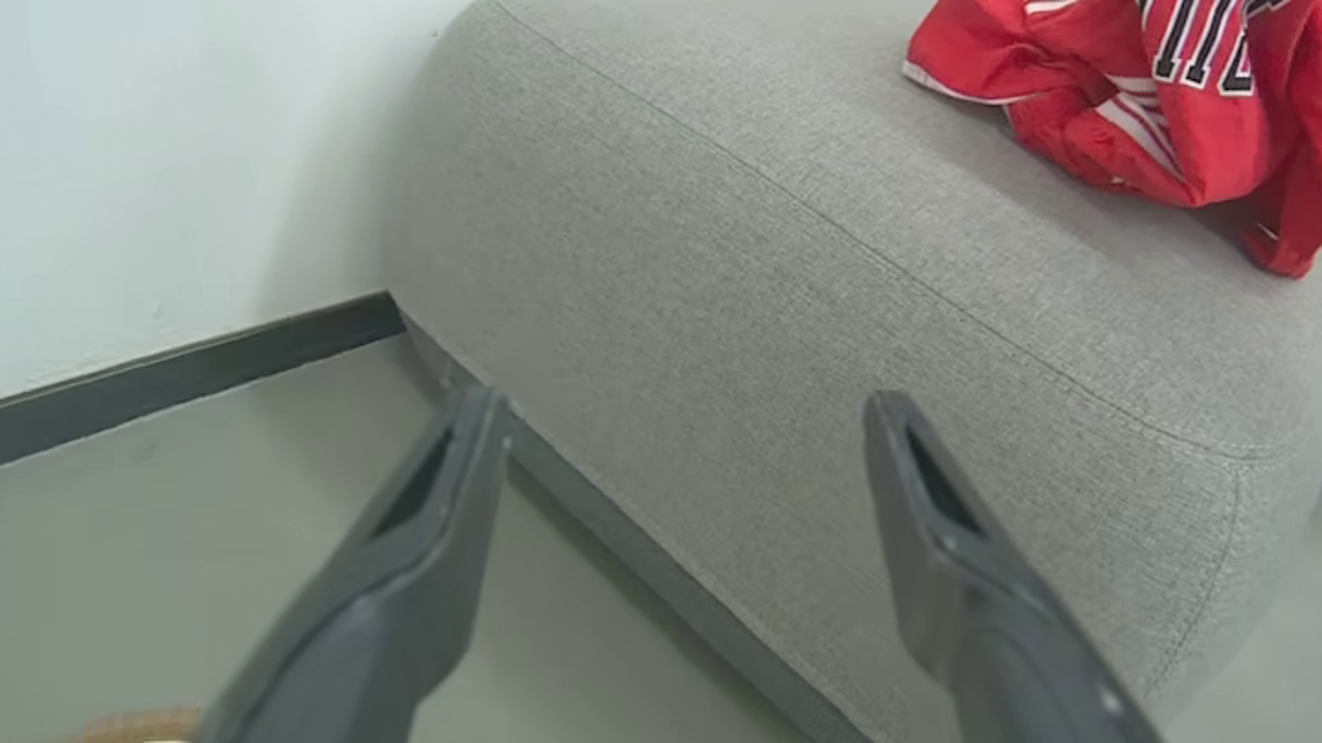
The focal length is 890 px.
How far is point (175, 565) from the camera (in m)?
0.520
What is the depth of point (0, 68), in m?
0.420
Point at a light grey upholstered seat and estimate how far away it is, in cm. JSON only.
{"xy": [782, 236], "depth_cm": 41.9}
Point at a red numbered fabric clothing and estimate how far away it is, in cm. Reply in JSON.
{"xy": [1150, 54], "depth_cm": 39.7}
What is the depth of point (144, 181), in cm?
51.0
